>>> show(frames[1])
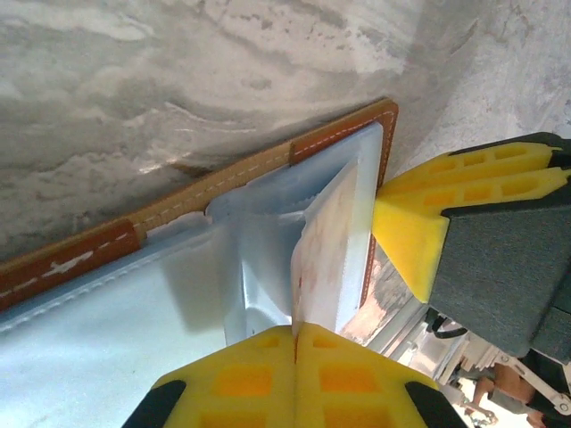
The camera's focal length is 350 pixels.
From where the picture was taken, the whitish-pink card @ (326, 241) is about 0.10 meters away.
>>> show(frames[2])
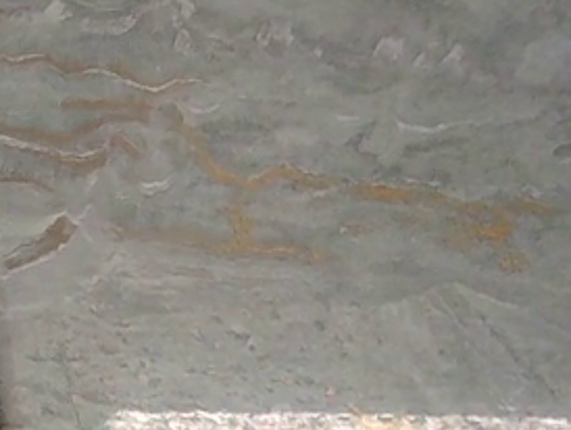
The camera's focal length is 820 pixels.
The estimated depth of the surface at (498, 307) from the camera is 0.17 meters.
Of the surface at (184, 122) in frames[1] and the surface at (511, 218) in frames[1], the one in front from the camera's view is the surface at (184, 122) in frames[1].
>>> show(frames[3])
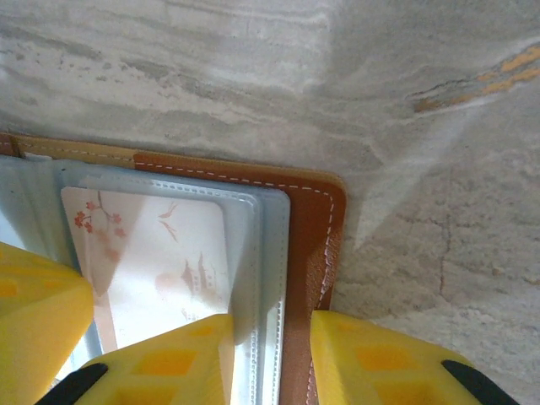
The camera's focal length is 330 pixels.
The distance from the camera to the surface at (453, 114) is 0.07 meters.
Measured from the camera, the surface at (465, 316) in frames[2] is 0.17 meters away.
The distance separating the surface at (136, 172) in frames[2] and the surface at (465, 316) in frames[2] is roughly 0.08 meters.
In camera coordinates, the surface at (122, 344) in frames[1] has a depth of 0.07 meters.
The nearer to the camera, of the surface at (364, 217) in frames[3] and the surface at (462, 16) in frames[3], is the surface at (462, 16) in frames[3].
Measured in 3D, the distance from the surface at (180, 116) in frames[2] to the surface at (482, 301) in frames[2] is 0.07 meters.
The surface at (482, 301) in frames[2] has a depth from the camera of 0.17 meters.
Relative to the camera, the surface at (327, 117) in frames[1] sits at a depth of 0.10 meters.
